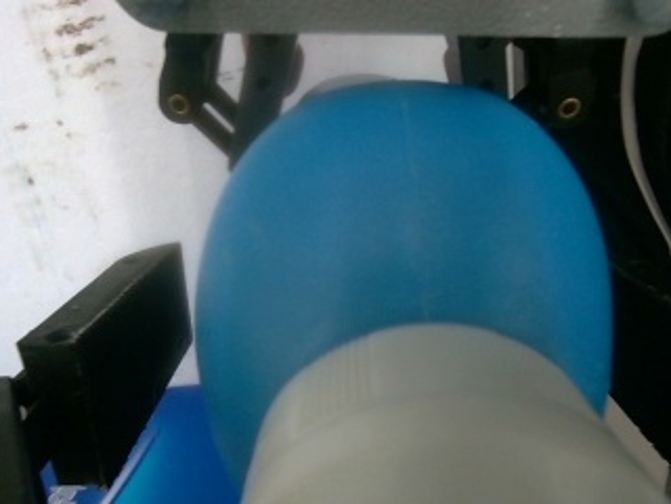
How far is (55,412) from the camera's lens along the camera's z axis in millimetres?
72

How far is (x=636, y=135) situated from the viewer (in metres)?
0.36

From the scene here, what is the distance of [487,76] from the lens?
0.372ft

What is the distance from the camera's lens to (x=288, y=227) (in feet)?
0.25

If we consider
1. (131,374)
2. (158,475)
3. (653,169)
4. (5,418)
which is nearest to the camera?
(5,418)

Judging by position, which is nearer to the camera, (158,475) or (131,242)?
(158,475)

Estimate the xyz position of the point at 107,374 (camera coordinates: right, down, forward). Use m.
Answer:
(-0.040, 0.021, 0.079)

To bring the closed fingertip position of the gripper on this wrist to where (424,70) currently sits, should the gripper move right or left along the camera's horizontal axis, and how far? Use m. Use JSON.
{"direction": "right", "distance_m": 0.041}

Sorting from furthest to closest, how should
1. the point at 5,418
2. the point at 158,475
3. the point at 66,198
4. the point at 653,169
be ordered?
the point at 653,169
the point at 66,198
the point at 158,475
the point at 5,418

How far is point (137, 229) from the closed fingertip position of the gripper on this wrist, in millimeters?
215

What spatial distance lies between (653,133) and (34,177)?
0.44 metres

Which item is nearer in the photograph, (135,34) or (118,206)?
(135,34)

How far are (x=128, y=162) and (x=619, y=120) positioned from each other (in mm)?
368

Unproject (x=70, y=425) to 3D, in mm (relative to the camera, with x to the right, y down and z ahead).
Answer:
(-43, 28, 74)

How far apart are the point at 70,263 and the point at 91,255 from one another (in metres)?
0.02

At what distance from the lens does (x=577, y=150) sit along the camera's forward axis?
0.38 meters

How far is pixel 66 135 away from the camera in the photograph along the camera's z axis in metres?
0.27

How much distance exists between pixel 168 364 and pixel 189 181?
0.630 feet

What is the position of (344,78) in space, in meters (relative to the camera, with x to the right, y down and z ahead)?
(0.005, -0.098, 0.257)

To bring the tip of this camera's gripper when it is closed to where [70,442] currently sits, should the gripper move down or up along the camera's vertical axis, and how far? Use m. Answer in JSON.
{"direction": "down", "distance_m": 0.024}

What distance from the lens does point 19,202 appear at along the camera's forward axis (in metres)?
0.28

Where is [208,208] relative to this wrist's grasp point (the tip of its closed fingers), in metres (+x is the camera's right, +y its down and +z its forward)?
(-0.086, -0.034, 0.165)

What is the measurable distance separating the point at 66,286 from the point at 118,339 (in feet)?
0.83

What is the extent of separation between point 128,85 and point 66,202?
8.3 cm

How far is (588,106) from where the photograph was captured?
0.352 feet

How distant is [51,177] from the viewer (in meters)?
0.27

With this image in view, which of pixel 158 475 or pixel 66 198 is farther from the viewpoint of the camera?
pixel 66 198
